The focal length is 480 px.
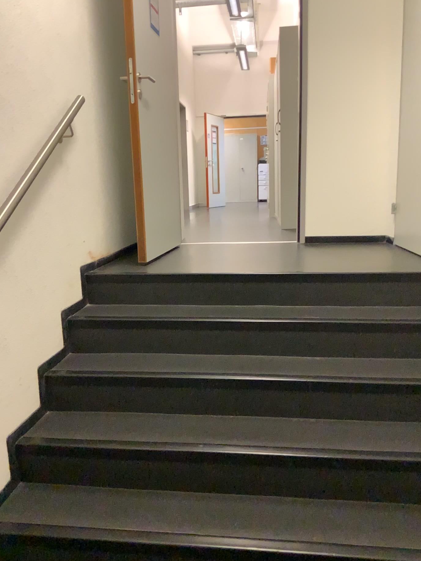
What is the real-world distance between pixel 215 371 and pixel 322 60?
243 cm

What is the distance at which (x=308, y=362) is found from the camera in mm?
2082

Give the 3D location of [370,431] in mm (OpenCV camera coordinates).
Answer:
(613, 577, 1863)

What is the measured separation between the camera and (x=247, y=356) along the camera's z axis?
2.18 metres

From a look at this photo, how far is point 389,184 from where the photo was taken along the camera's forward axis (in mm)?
3394

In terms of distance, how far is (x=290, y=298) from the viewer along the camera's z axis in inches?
95.2

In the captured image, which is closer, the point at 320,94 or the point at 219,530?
the point at 219,530

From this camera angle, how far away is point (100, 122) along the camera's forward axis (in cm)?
284

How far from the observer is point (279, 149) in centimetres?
496

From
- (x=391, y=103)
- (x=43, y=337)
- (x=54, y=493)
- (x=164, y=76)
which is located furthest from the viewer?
(x=391, y=103)

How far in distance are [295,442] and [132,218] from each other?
6.31ft

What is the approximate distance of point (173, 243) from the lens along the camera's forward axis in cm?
313

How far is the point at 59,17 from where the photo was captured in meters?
2.23

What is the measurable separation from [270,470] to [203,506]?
265 mm

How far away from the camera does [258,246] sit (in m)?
3.37

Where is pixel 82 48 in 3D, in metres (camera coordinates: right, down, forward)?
(-0.67, -1.21, 2.51)

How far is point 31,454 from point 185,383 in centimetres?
65

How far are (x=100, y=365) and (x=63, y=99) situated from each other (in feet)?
4.09

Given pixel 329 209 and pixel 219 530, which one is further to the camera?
pixel 329 209

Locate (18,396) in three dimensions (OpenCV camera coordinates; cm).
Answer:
(-73, 44, 184)

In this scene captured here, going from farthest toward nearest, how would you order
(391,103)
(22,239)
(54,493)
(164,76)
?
(391,103)
(164,76)
(22,239)
(54,493)

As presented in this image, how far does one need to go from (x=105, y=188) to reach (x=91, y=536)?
1.95 m

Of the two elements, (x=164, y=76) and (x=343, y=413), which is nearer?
(x=343, y=413)
